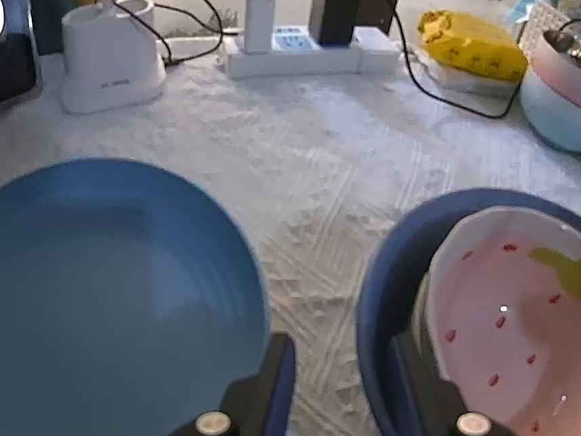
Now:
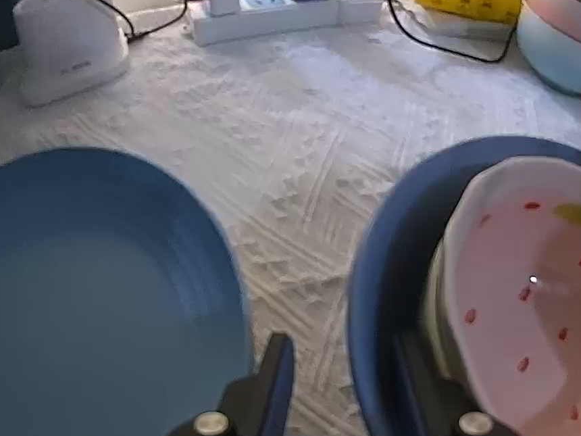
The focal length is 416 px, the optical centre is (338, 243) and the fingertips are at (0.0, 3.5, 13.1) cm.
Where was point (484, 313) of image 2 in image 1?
[462, 335]
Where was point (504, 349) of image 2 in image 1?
[478, 366]
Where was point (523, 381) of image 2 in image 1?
[493, 394]
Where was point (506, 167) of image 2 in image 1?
[489, 214]
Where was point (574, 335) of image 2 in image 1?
[540, 360]
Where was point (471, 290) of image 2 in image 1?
[452, 314]
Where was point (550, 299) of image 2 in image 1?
[521, 328]
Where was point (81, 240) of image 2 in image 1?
[118, 242]
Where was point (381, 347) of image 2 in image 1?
[378, 360]
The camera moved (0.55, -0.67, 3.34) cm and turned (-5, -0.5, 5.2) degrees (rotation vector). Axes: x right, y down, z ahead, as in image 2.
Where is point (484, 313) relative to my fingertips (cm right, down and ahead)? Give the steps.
Match in image 1: (462, 335)
Lens distortion: small
Corrected for the turn = (462, 335) rotated by (5, 0.5, -5.2) degrees = (470, 286)
Parallax in y = 286 - 313 = -27 px
Pixels from centre = 286 - 243 = 43 px
Depth = (focal length * move down - pixels from centre * move ahead) / parallax = (416 * (-0.67) - 43 * 3.34) / (-27) = (-278.72 - 143.62) / (-27) = -422.34 / (-27) = 15.6 cm
Right of the camera: about 5.8 cm
Down from the camera: about 2.8 cm
Offset = (right, down, depth) - fingertips = (5.8, 2.8, 15.6) - (0.0, 3.5, 13.1) = (5.8, -0.7, 2.5) cm
Would the fingertips close on that exact spot? no
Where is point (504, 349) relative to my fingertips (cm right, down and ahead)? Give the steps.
Match in image 1: (478, 366)
Lens distortion: large, but it has little effect on this depth
Corrected for the turn = (478, 366) rotated by (5, 0.5, -5.2) degrees = (488, 315)
Parallax in y = 315 - 349 = -34 px
Pixels from centre = 315 - 243 = 72 px
Depth = (focal length * move down - pixels from centre * move ahead) / parallax = (416 * (-0.67) - 72 * 3.34) / (-34) = (-278.72 - 240.48) / (-34) = -519.2 / (-34) = 15.3 cm
Right of the camera: about 6.6 cm
Down from the camera: about 4.2 cm
Offset = (right, down, depth) - fingertips = (6.6, 4.2, 15.3) - (0.0, 3.5, 13.1) = (6.6, 0.7, 2.2) cm
Would the fingertips close on that exact spot? no
